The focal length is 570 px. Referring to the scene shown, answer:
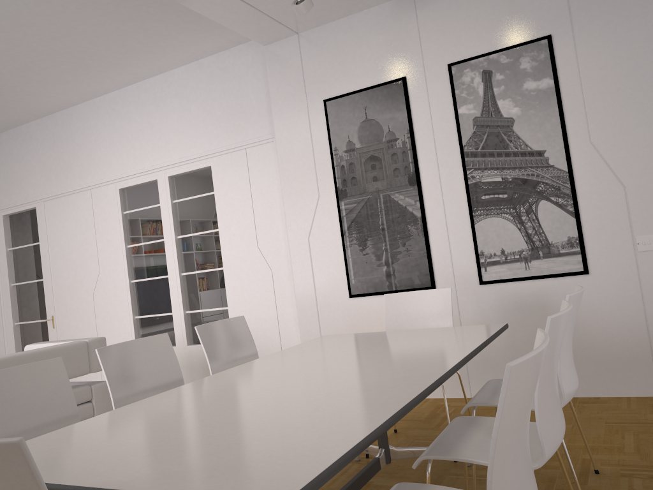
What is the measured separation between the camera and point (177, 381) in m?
3.02

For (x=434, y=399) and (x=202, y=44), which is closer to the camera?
(x=434, y=399)

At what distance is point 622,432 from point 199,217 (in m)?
4.31

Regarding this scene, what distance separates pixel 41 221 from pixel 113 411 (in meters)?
5.73

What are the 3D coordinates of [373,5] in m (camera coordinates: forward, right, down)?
(4.81, 0.40, -1.94)

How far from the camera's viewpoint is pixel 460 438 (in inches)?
82.6

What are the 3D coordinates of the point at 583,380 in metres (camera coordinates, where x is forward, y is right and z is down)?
(4.09, 1.86, 1.07)

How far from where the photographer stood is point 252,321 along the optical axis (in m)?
5.65

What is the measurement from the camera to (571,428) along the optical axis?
346 cm

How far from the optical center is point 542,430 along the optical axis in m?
1.79

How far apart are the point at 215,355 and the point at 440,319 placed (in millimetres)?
1444

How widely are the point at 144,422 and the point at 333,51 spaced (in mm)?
3882

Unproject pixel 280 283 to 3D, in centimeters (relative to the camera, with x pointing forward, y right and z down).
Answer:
(549, -45, 49)

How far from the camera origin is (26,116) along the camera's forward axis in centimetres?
700

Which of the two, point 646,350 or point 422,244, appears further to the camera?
point 422,244

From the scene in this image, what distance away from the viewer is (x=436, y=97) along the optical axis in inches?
181

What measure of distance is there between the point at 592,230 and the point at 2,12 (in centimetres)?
481

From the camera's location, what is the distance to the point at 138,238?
643 centimetres

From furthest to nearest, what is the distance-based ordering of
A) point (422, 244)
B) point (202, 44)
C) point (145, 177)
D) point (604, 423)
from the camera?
point (145, 177)
point (202, 44)
point (422, 244)
point (604, 423)

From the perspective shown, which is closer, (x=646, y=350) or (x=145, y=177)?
(x=646, y=350)

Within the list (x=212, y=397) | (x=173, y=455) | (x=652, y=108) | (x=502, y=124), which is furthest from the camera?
(x=502, y=124)

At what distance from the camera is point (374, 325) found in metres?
4.86

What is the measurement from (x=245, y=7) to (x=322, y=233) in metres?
1.99
